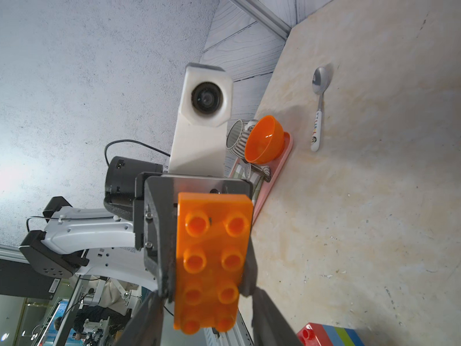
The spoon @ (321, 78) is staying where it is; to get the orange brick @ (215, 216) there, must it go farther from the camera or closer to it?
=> farther
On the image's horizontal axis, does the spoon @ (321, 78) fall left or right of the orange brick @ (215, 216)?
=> right
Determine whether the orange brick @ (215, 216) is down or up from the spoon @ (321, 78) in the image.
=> down
